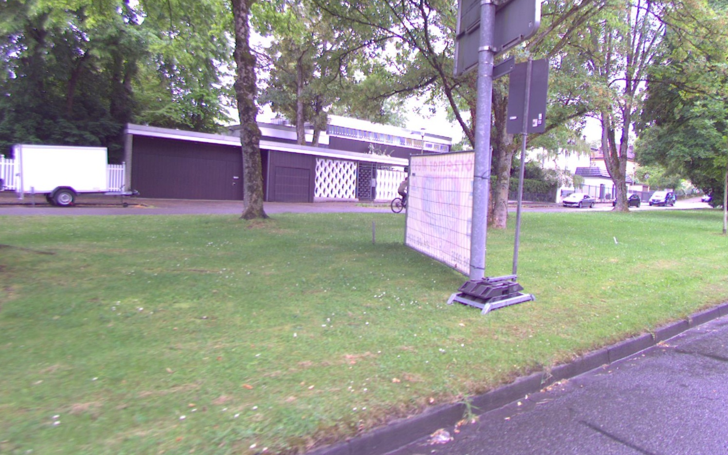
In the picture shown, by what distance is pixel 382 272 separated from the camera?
7.12 metres

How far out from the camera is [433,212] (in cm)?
845

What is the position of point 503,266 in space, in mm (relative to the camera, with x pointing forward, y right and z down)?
(7961, 2307, 613)

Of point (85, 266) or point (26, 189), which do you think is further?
point (26, 189)

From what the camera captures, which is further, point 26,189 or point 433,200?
point 26,189

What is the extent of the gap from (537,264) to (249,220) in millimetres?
7166

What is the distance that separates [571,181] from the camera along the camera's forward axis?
57377 millimetres

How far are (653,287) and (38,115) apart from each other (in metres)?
23.3

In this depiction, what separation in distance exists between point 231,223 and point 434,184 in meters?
5.70

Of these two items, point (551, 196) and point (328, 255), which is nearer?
point (328, 255)

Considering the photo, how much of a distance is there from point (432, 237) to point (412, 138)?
36465 millimetres

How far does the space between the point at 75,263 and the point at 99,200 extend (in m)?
15.7

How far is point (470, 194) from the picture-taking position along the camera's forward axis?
23.0ft

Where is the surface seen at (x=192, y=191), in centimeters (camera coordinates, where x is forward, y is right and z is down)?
(2712, -943, -194)

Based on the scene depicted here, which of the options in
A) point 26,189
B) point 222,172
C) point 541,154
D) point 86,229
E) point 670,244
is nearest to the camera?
point 86,229

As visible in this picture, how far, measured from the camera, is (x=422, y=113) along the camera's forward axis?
24307mm

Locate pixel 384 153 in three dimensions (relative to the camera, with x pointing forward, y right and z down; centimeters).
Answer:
(4040, 170, -601)

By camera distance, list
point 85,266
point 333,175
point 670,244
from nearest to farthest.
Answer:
point 85,266, point 670,244, point 333,175

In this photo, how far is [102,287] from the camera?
5.65 m

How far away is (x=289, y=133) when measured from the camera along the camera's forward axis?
35478mm

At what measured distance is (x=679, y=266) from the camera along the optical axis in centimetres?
863

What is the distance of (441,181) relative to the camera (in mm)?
7974

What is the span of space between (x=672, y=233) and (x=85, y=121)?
23905mm
